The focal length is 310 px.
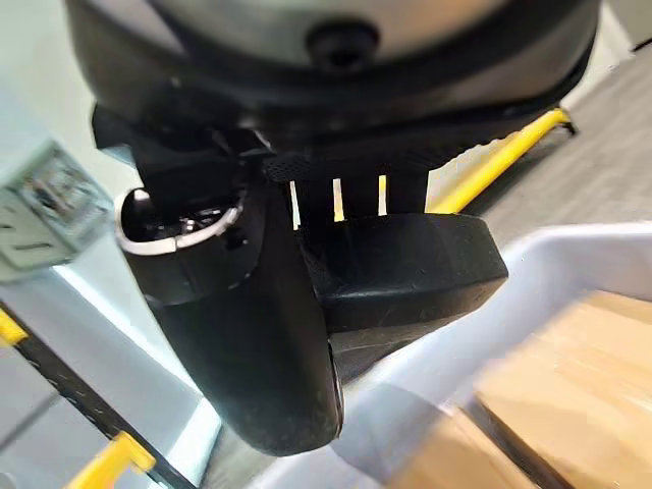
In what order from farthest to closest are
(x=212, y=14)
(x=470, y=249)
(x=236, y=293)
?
1. (x=470, y=249)
2. (x=236, y=293)
3. (x=212, y=14)

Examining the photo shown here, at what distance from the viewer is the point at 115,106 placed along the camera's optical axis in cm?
5.5

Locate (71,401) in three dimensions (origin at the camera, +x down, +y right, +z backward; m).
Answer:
(0.324, -0.555, -0.676)

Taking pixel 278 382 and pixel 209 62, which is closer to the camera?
pixel 209 62

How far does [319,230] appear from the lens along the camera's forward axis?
84 mm

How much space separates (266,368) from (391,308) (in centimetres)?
3.5

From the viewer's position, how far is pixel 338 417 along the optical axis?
0.092 m

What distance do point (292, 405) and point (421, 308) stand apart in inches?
1.67

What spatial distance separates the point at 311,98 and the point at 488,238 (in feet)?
0.228

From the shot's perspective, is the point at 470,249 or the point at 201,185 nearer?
the point at 201,185

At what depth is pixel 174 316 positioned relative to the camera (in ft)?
0.213

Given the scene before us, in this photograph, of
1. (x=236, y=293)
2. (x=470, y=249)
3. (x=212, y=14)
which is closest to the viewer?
(x=212, y=14)

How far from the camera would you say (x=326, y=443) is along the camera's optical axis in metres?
0.092

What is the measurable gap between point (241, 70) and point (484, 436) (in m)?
0.374

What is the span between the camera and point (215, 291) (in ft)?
0.205

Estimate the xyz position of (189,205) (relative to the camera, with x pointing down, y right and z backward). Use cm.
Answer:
(-1.0, -2.8, -6.4)

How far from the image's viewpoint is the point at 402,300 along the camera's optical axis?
8.0cm

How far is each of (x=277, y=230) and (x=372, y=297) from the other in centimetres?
3.0

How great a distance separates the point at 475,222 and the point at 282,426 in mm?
81

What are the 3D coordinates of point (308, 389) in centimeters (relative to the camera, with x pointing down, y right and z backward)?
(3.5, -0.4, -7.9)

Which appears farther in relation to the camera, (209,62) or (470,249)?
(470,249)

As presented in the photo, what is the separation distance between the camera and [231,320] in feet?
0.215

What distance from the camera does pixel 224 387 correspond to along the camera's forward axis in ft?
0.248
